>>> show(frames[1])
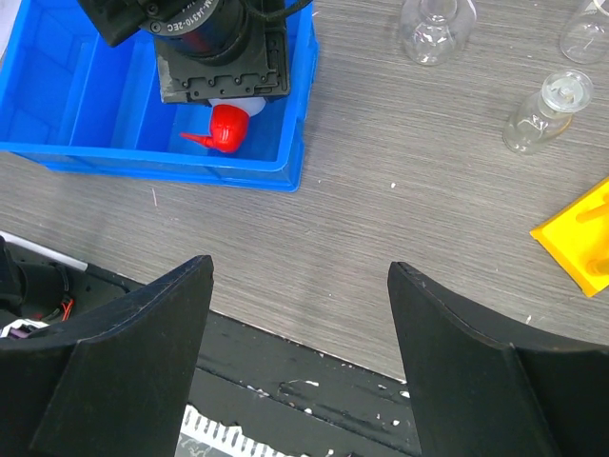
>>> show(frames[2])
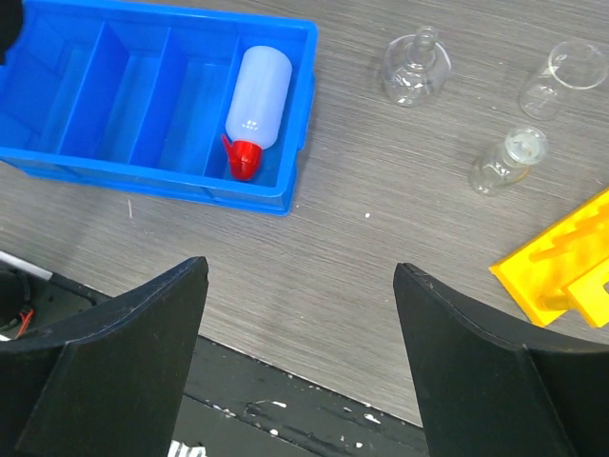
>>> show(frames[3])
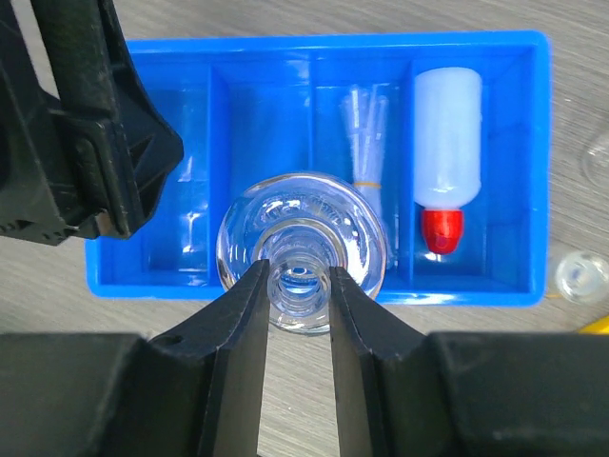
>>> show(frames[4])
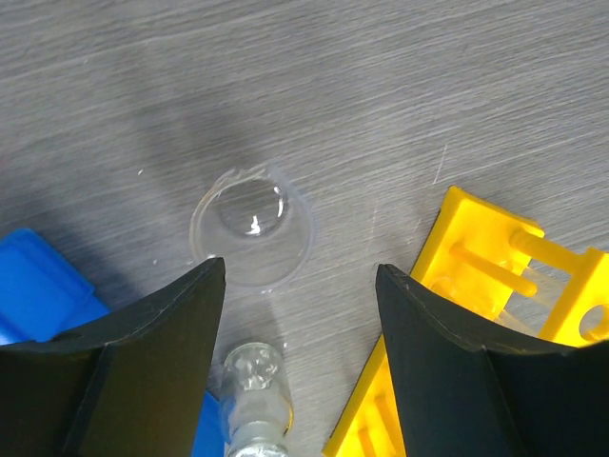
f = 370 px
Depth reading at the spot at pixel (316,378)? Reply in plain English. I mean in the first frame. The depth is 37.7 cm.
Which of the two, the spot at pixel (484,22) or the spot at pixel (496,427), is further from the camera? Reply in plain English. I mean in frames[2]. The spot at pixel (484,22) sits farther back.
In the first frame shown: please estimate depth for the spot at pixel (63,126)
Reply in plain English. The camera is 46.9 cm from the spot at pixel (63,126).
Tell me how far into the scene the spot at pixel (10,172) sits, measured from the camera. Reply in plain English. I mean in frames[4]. I'd say 21.2 cm.
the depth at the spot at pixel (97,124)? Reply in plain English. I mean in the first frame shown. The spot at pixel (97,124) sits about 44.3 cm away.
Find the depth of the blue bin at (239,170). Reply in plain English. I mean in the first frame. Roughly 35.8 cm.
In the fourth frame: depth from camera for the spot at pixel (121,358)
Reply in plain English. Around 6.7 cm.
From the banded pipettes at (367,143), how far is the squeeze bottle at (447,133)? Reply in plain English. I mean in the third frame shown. I get 6.6 cm.
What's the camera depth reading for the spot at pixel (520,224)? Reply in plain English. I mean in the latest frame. The depth is 25.5 cm.
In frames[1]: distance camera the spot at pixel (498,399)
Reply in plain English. Roughly 6.7 cm.
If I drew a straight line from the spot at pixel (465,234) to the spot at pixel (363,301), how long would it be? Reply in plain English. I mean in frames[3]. Straight line: 28.0 cm.
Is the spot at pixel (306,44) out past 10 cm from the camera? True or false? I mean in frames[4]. true
